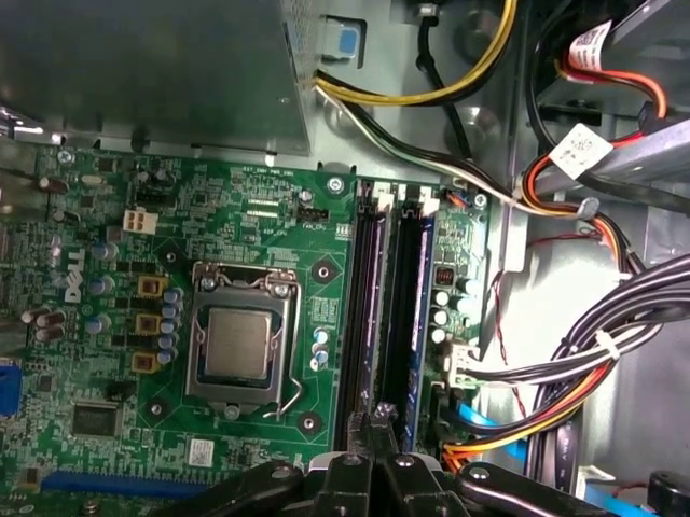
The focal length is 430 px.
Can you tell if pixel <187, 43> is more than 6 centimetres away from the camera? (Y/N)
Y
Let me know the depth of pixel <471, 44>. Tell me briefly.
About 22.5 centimetres from the camera.
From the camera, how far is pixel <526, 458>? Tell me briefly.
About 17.2 centimetres.
